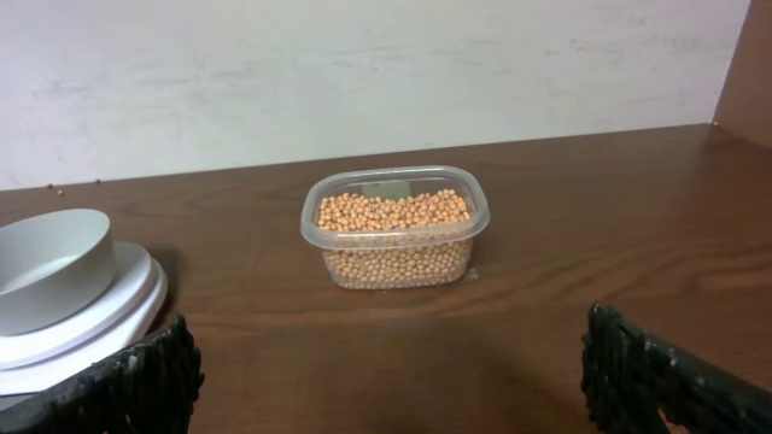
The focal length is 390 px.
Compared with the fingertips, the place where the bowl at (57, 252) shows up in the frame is higher.
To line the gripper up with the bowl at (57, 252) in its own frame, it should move 0.295 m left and 0.105 m down.
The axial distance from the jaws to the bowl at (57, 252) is 0.231 m.
